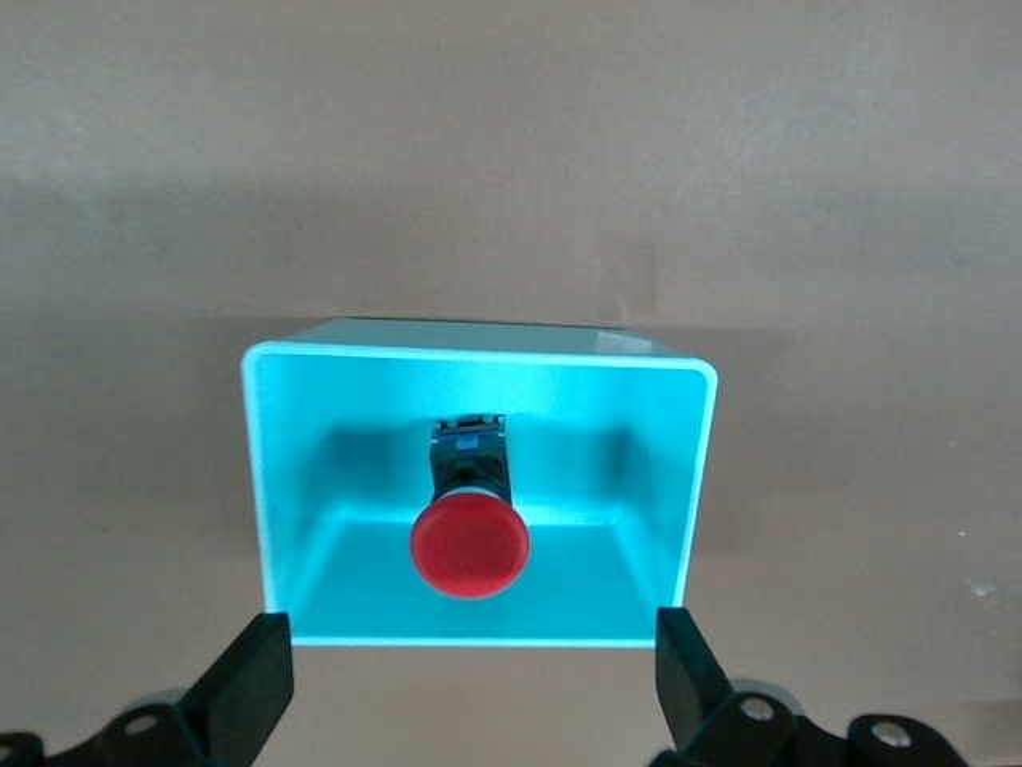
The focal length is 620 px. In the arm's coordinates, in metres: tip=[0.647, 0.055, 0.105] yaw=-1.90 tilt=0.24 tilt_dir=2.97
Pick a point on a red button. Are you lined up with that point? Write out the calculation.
Red button: at (470, 542)
Going straight down, the gripper lands at: (478, 554)
Offset right in the image ≈ -0.003 m
Offset up in the image ≈ 0.004 m
Image right, in the arm's axes = (cos(yaw), sin(yaw)) = (cos(-1.90), sin(-1.90)) = (-0.323, -0.946)
Image up, in the arm's axes = (-sin(yaw), cos(yaw)) = (0.946, -0.323)
Move = offset right × image right + offset up × image up = -0.003 × (-0.323, -0.946) + 0.004 × (0.946, -0.323) = (0.005, 0.002) m
Goal = tip + move = (0.647, 0.055) + (0.005, 0.002) = (0.652, 0.057) m
Distance to move = √(0.005² + 0.002²) = 0.005 m
Lined up (within 0.02 m)? 0.005 < 0.02, so yes
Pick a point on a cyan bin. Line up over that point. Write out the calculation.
Cyan bin: at (479, 376)
Going straight down, the gripper lands at: (478, 554)
Offset right in the image ≈ 0.001 m
Offset up in the image ≈ 0.034 m
Image right, in the arm's axes = (cos(yaw), sin(yaw)) = (cos(-1.90), sin(-1.90)) = (-0.323, -0.946)
Image up, in the arm's axes = (-sin(yaw), cos(yaw)) = (0.946, -0.323)
Move = offset right × image right + offset up × image up = 0.001 × (-0.323, -0.946) + 0.034 × (0.946, -0.323) = (0.032, -0.012) m
Goal = tip + move = (0.647, 0.055) + (0.032, -0.012) = (0.679, 0.043) m
Distance to move = √(0.032² + (-0.012)²) = 0.034 m
Lined up before the move (within 0.02 m)? 0.034 ≥ 0.02, so no
